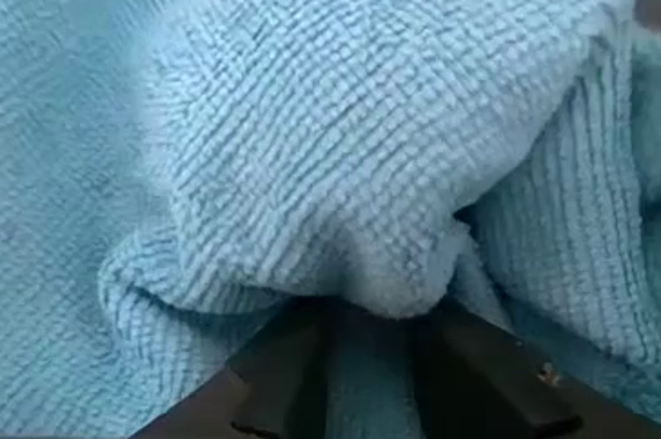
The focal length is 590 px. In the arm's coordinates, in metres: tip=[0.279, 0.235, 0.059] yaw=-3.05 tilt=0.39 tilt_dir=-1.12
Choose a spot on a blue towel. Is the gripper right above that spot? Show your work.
Blue towel: pixel (206, 87)
Where the gripper would land: (371, 325)
Offset right in the picture ≈ -0.022 m
Offset up in the picture ≈ 0.038 m
Picture right, in the arm's axes = (cos(yaw), sin(yaw)) = (cos(-3.05), sin(-3.05)) = (-0.996, -0.091)
Picture up, in the arm's axes = (-sin(yaw), cos(yaw)) = (0.091, -0.996)
Move = offset right × picture right + offset up × picture up = -0.022 × (-0.996, -0.091) + 0.038 × (0.091, -0.996) = (0.025, -0.036) m
Target = tip + move = (0.279, 0.235) + (0.025, -0.036) = (0.304, 0.199) m
Distance to move = √(0.025² + (-0.036)²) = 0.044 m
Lined up (within 0.02 m)? 0.044 ≥ 0.02, so no
